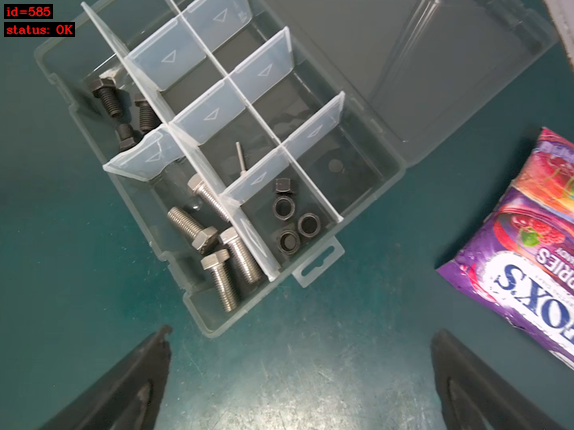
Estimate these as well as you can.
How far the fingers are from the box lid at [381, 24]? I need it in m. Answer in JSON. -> {"estimate_m": 0.305}
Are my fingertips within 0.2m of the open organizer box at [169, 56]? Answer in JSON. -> {"estimate": false}
